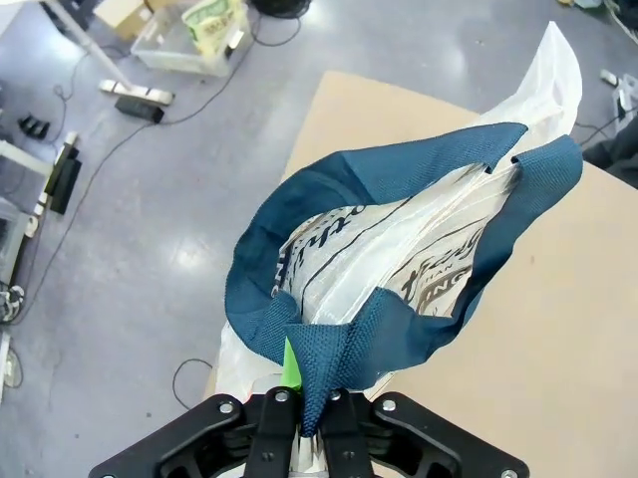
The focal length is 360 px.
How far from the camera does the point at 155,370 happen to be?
4.378 feet

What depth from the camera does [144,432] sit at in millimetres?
1304

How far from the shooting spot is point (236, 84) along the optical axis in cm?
148.0

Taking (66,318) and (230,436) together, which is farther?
(66,318)

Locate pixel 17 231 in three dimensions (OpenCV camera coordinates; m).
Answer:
(-1.638, -0.142, 1.407)

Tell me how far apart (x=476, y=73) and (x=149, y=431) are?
2171mm

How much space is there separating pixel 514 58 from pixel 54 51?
9.446 feet

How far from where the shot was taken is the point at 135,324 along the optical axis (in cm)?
136.5

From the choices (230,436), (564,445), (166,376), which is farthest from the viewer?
(166,376)

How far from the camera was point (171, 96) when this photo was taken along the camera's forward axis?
4.872ft

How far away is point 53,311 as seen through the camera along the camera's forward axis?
55.56 inches

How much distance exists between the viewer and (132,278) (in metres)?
1.392

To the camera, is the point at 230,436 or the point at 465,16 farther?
the point at 465,16

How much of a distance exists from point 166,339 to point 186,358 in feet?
0.390

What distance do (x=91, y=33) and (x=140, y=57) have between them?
0.738m

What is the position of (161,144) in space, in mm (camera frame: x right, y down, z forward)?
(-746, -516, 1468)

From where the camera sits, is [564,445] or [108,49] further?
[108,49]

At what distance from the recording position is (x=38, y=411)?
135.4 centimetres

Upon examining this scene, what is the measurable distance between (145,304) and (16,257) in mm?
920

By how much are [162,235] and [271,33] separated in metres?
1.093

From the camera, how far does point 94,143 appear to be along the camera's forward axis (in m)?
1.516

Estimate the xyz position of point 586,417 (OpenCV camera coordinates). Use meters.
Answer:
(0.406, 0.249, 0.417)

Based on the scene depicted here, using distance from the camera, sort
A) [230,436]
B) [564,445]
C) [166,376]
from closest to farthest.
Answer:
[230,436] < [564,445] < [166,376]
